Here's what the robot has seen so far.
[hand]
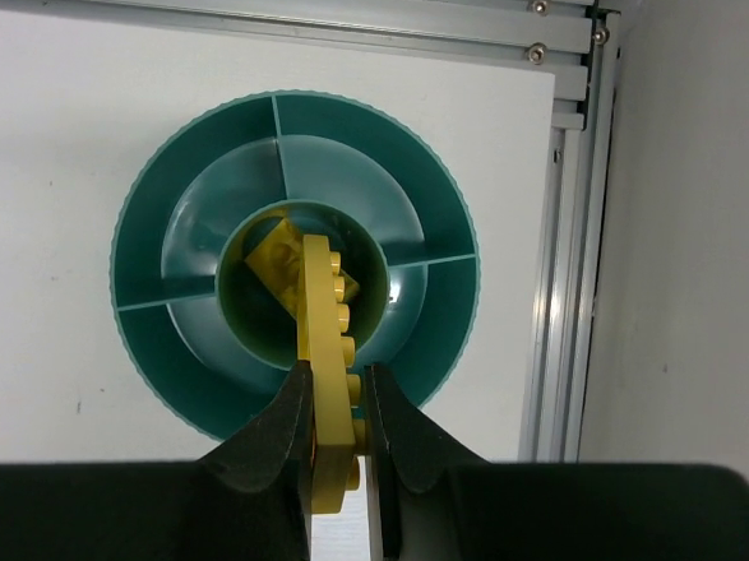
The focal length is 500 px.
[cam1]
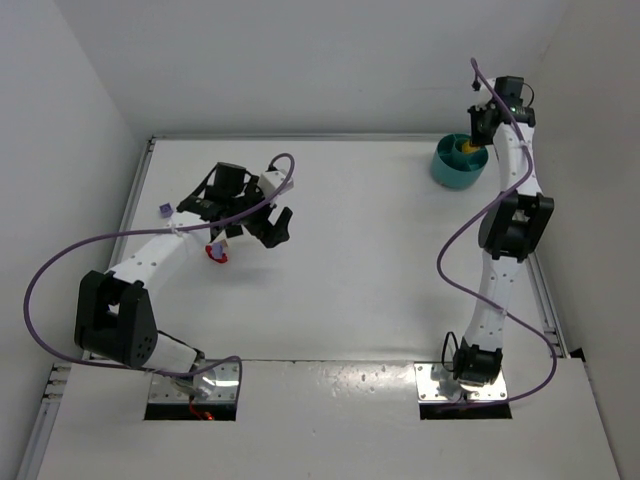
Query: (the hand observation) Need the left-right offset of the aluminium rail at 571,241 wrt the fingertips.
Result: Best guess: 15.1 cm right.
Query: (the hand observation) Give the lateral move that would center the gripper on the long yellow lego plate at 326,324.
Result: Should be 0.4 cm left.
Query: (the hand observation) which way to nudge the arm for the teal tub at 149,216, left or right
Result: Left, judging by the image.
